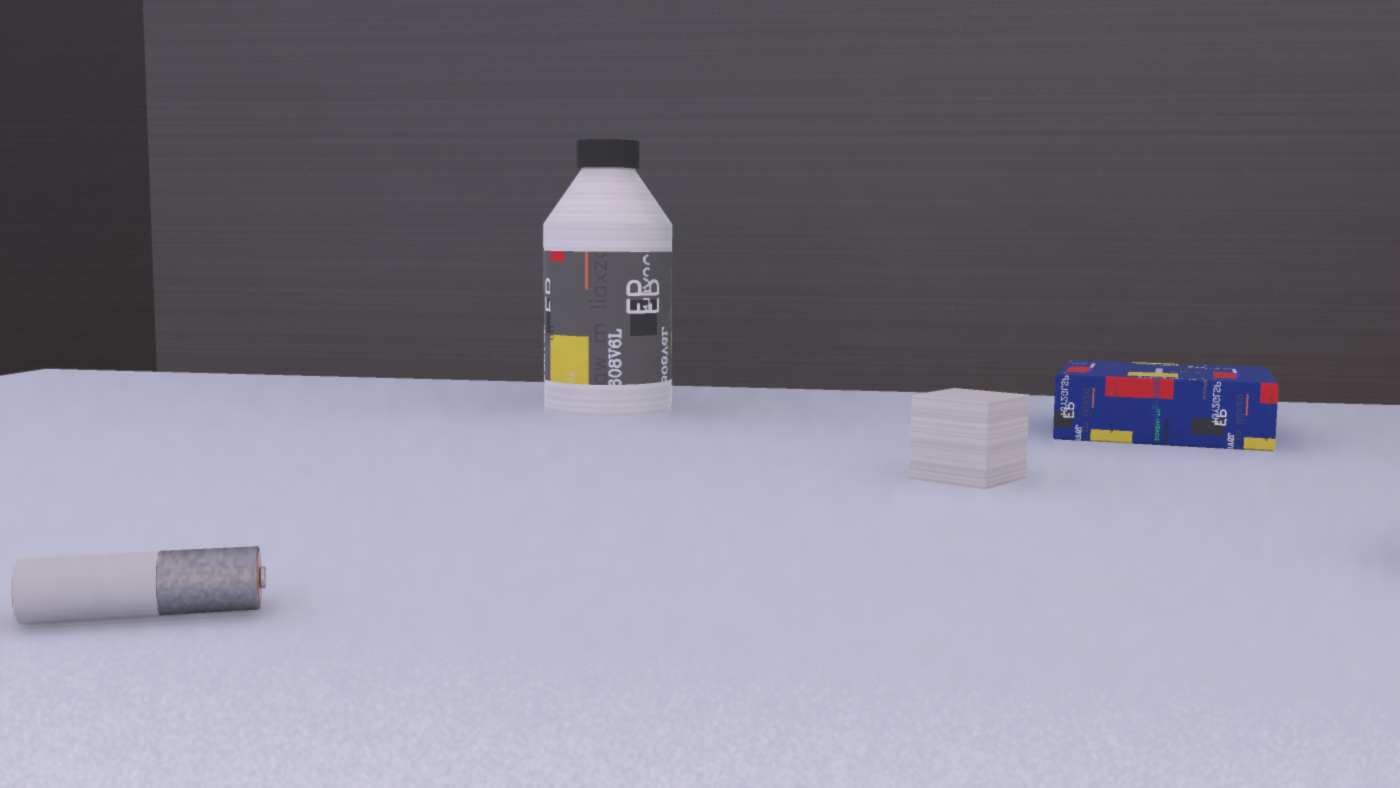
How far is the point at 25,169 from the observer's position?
1562mm

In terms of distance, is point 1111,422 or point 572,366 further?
point 572,366

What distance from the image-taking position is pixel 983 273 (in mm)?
874

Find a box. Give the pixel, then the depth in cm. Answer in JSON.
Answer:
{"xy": [1166, 404], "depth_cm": 56.2}

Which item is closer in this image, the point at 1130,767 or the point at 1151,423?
the point at 1130,767

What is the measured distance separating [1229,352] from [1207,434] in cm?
32.4

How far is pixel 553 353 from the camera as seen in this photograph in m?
0.647

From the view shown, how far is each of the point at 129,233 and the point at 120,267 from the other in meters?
0.041

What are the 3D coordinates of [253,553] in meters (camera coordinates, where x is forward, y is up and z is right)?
(0.305, -0.036, -0.100)

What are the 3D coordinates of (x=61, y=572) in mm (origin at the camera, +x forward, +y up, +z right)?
(293, -38, -137)

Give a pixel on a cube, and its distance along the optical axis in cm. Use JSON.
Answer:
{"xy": [969, 437], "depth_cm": 46.5}

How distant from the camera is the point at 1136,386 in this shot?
56.5cm

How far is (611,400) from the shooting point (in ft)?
2.091

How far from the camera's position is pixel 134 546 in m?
0.370

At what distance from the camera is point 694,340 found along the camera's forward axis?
0.910 meters

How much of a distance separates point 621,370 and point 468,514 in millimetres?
229

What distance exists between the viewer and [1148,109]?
2.778 feet

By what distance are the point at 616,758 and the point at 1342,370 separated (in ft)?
2.458

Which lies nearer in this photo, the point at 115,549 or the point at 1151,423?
the point at 115,549
